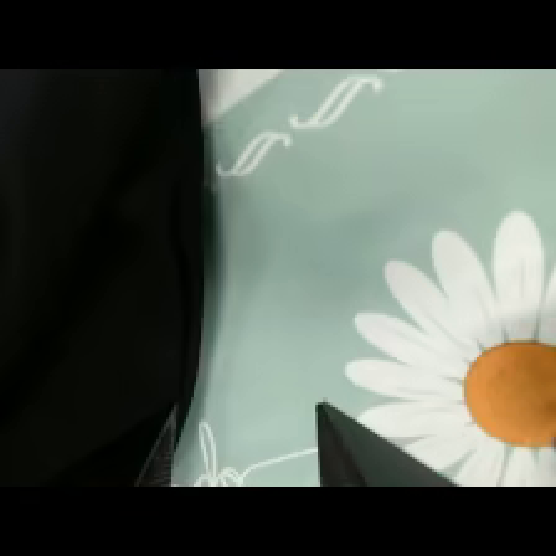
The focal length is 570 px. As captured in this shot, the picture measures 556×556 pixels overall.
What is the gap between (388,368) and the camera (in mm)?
212

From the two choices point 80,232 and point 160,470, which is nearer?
point 160,470

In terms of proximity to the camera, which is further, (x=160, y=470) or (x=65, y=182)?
(x=65, y=182)

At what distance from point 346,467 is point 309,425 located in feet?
0.267

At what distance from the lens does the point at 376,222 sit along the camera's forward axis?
0.650 ft

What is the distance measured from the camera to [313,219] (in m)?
0.209

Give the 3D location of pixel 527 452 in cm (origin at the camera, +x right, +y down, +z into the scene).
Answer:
(9.7, 4.9, 19.3)

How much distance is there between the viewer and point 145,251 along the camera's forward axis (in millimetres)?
239

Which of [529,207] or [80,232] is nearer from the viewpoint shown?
[529,207]

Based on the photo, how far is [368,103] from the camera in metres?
0.188

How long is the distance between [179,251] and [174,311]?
27 mm

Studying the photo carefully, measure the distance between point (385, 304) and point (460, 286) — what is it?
2.7cm

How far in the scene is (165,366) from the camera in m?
0.255

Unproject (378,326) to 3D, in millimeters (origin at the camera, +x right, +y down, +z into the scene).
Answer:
(50, 6, 209)

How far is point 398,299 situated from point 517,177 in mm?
55

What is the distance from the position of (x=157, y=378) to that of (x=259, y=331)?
0.055m

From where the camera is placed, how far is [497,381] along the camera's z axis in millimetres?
186

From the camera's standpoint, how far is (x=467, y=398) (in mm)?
196

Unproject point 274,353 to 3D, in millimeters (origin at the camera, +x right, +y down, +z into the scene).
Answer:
(14, 19, 237)

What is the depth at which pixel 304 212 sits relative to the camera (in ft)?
0.691

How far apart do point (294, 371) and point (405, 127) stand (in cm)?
10.3
